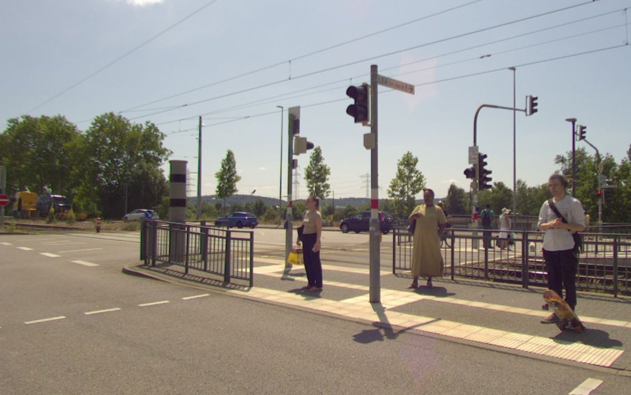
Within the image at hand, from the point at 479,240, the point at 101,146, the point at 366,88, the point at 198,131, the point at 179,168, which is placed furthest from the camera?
the point at 101,146

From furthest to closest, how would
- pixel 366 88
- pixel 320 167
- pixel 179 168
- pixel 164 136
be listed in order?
pixel 164 136 > pixel 320 167 > pixel 179 168 > pixel 366 88

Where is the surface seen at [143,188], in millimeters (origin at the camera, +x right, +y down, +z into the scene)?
(-22552, -1182, 67041)

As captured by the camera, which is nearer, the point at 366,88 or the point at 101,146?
the point at 366,88

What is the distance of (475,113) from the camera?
18106 millimetres

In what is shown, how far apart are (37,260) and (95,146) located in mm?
59976

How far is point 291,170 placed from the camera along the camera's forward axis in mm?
11422

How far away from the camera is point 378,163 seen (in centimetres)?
724

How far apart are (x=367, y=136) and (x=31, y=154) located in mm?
90031

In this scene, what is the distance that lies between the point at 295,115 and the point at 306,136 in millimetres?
551

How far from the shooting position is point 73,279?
9.94m

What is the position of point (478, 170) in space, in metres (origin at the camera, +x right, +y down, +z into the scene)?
(6.06, -0.98, 17.70)

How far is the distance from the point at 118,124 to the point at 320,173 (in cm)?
3529

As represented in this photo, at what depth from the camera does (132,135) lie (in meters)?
70.0

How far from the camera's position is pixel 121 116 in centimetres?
7198

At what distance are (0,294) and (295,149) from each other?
617 centimetres

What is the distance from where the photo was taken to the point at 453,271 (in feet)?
29.6

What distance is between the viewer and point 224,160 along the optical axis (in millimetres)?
57623

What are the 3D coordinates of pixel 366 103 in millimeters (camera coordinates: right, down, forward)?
(750, -1342, 7142)

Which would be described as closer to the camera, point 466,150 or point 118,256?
point 118,256

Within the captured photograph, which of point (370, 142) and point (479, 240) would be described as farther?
point (479, 240)

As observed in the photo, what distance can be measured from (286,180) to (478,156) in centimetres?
943

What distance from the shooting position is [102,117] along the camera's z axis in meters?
72.0
